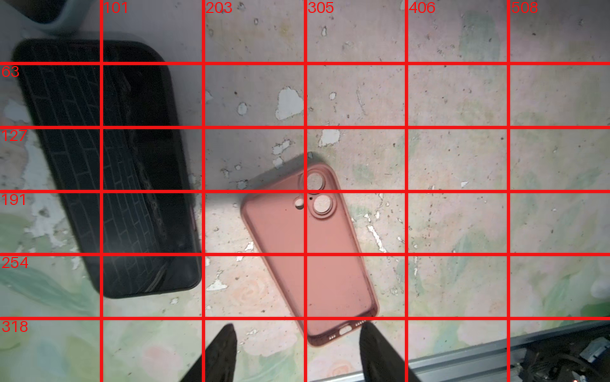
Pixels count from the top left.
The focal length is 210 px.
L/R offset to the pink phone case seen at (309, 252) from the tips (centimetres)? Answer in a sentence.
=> Compared with the fingertips, the pink phone case seen at (309, 252) sits off to the side by 1.3 centimeters right.
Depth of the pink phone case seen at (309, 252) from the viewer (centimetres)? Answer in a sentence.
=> From the viewpoint of this photo, the pink phone case seen at (309, 252) is 17.9 centimeters away.
